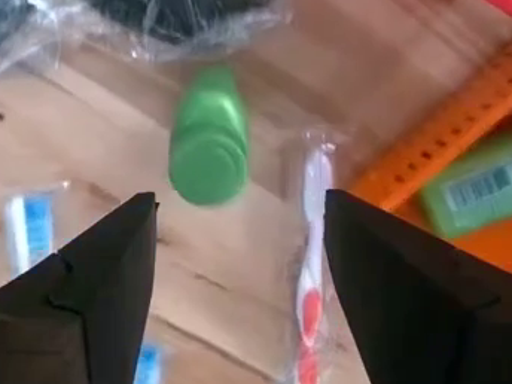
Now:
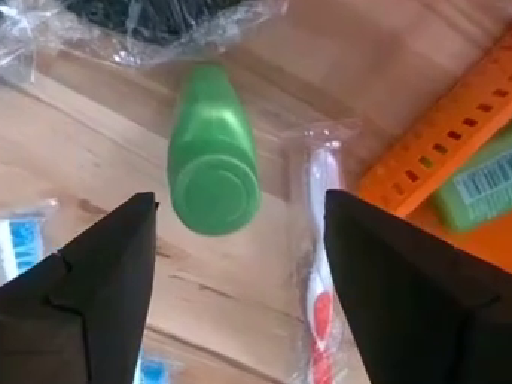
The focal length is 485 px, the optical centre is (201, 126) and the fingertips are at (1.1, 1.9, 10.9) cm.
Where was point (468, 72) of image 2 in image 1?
[461, 87]
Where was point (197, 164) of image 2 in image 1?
[195, 141]
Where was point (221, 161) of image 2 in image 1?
[217, 141]
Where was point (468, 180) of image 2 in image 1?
[455, 189]
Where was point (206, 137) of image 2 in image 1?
[205, 121]
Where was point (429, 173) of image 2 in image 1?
[414, 175]
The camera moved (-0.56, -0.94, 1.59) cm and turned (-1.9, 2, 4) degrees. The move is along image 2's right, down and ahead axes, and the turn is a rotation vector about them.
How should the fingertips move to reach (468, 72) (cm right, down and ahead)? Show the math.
Match in image 1: (461, 87)
Lens distortion: small
Without the rotation = (461, 87) rotated by (1.9, -2, -4) degrees = (437, 54)
Shift in x = 437 - 468 = -31 px
Pixels from centre = 437 - 201 = 236 px
Depth = (focal length · move right - pixels from centre · move ahead) / shift = (485 · (-0.56) - 236 · 1.59) / (-31) = (-271.6 - 375.24) / (-31) = -646.84 / (-31) = 20.9 cm
Right of the camera = (x - centre x) · depth / focal length = (468 - 201) · 20.9 / 485 = 11.5 cm
Down from the camera = (y - centre y) · depth / focal length = (72 - 126) · 20.9 / 485 = -2.3 cm
Offset = (right, down, depth) - fingertips = (11.5, -2.3, 20.9) - (1.1, 1.9, 10.9) = (10.4, -4.2, 10.0) cm
If I closed now, would that point be between the fingertips? no
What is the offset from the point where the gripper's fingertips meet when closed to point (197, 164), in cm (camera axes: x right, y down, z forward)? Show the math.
Match in image 1: (195, 141)
Lens distortion: small
Without the rotation = (195, 141) rotated by (1.9, -2, -4) degrees = (179, 126)
Shift in y = 126 - 164 = -38 px
Pixels from centre = 126 - 126 = 0 px
Depth = (focal length · move down - pixels from centre · move ahead) / shift = (485 · (-0.94) - 0 · 1.59) / (-38) = (-455.9 - 0) / (-38) = -455.9 / (-38) = 12.0 cm
Right of the camera = (x - centre x) · depth / focal length = (197 - 201) · 12.0 / 485 = -0.1 cm
Down from the camera = (y - centre y) · depth / focal length = (164 - 126) · 12.0 / 485 = 0.9 cm
Offset = (right, down, depth) - fingertips = (-0.1, 0.9, 12.0) - (1.1, 1.9, 10.9) = (-1.2, -1.0, 1.1) cm
If I closed now, would that point be between the fingertips? maybe
